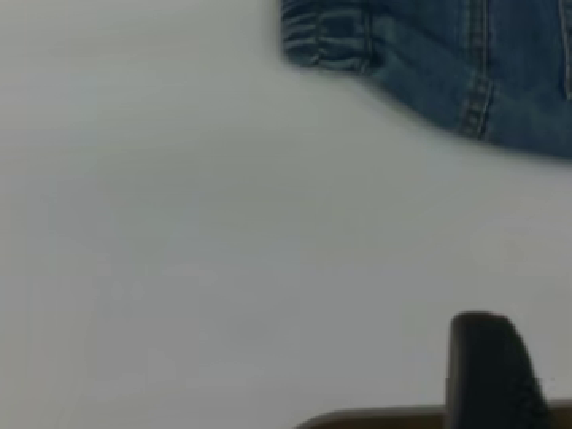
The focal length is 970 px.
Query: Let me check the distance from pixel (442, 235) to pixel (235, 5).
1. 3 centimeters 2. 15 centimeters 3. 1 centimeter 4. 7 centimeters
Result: 2.
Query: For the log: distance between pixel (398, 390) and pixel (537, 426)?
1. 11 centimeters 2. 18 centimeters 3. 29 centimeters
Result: 3.
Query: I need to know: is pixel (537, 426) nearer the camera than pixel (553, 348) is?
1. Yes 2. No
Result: 1.
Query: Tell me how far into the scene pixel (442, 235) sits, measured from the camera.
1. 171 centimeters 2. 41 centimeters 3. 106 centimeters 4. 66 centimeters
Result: 2.
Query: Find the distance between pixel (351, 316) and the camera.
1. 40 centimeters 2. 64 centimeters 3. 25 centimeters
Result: 1.
